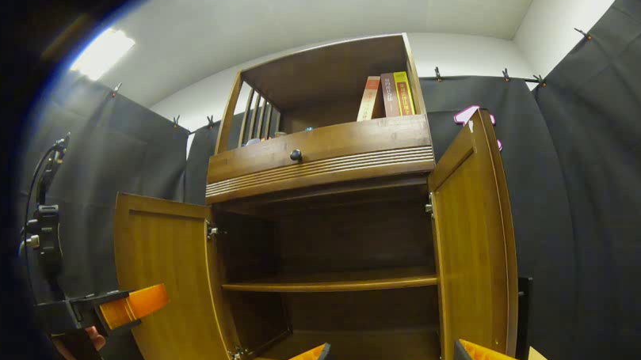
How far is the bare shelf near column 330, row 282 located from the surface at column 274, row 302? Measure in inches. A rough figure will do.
About 16 inches, straight-line.
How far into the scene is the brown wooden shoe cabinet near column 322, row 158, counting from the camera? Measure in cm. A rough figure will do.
Around 57 centimetres.
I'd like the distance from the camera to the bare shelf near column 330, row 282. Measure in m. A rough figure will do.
Approximately 0.53 metres.
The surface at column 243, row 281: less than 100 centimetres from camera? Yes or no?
yes
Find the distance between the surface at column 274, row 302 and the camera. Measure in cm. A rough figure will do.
Somewhere near 80 centimetres.
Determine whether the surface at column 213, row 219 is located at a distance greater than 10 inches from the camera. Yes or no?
yes
